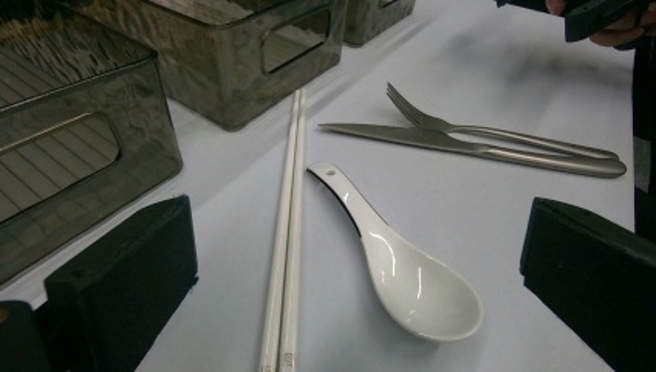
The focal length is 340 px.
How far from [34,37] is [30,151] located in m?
0.097

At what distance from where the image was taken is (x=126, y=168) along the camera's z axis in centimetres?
18.2

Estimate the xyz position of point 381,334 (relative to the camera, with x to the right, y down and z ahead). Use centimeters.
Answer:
(2.6, 7.1, 16.1)

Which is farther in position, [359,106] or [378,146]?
[359,106]

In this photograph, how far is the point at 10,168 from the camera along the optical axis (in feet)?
0.672

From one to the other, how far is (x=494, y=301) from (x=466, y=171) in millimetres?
98

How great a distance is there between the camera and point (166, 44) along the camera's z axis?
226 mm

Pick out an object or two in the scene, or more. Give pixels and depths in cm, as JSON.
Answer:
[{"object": "spoon", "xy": [410, 279], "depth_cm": 18.0}]

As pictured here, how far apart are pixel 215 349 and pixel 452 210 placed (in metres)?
0.158

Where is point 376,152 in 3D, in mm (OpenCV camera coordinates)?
(36, -25, 248)

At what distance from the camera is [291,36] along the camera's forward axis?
0.350 m

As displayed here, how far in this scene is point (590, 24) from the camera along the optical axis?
0.252 meters

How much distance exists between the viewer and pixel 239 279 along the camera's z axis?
17.3 cm

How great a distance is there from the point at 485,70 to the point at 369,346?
31.0cm

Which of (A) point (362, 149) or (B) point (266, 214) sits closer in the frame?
(B) point (266, 214)

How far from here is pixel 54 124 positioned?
0.468ft

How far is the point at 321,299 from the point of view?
0.557ft

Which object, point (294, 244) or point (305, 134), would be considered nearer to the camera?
point (294, 244)
